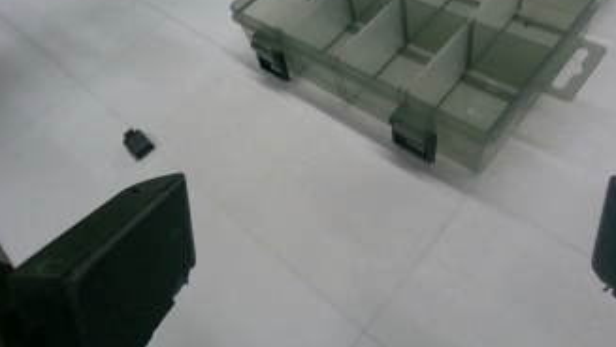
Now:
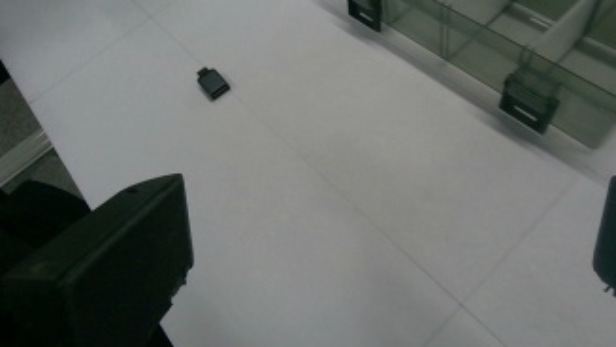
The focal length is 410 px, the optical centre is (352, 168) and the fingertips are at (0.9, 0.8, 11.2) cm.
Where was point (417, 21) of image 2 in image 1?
[316, 71]
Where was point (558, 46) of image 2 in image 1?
[439, 83]
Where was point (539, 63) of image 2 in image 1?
[413, 103]
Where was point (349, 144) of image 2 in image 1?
[263, 189]
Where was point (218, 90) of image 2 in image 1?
[143, 149]
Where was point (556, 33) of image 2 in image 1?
[430, 73]
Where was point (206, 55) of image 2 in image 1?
[133, 117]
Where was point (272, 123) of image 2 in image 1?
[193, 176]
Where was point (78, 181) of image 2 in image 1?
[7, 251]
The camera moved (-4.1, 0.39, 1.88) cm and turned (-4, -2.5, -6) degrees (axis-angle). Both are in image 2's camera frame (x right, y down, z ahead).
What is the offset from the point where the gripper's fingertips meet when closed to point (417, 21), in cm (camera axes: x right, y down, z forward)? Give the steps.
In image 1: (316, 71)
Lens distortion: small
Corrected for the turn = (316, 71) rotated by (4, 2.5, 6) degrees = (345, 38)
Shift in x = 345 − 417 = -72 px
Pixels from centre = 345 − 352 = -7 px
Depth = (focal length × move right − pixels from centre × move ahead) / shift = (410 × (-4.1) − (-7) × 1.88) / (-72) = (-1681 − (-13.16)) / (-72) = -1667.84 / (-72) = 23.2 cm
Right of the camera = (x − centre x) × depth / focal length = (417 − 352) × 23.2 / 410 = 3.7 cm
Down from the camera = (y − centre y) × depth / focal length = (21 − 168) × 23.2 / 410 = -8.3 cm
Offset = (right, down, depth) − fingertips = (3.7, -8.3, 23.2) − (0.9, 0.8, 11.2) = (2.8, -9.1, 12.0) cm
If I closed now, would that point be between the fingertips? no
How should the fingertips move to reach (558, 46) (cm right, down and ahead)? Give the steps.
In image 1: (439, 83)
Lens distortion: small
Corrected for the turn = (439, 83) rotated by (4, 2.5, 6) degrees = (470, 62)
Shift in x = 470 − 558 = -88 px
Pixels from centre = 470 − 352 = 118 px
Depth = (focal length × move right − pixels from centre × move ahead) / shift = (410 × (-4.1) − 118 × 1.88) / (-88) = (-1681 − 221.84) / (-88) = -1902.84 / (-88) = 21.6 cm
Right of the camera ≈ 11.0 cm
Down from the camera ≈ -6.5 cm
Offset = (right, down, depth) − fingertips = (11.0, -6.5, 21.6) − (0.9, 0.8, 11.2) = (10.1, -7.3, 10.4) cm
If I closed now, would that point be between the fingertips? no
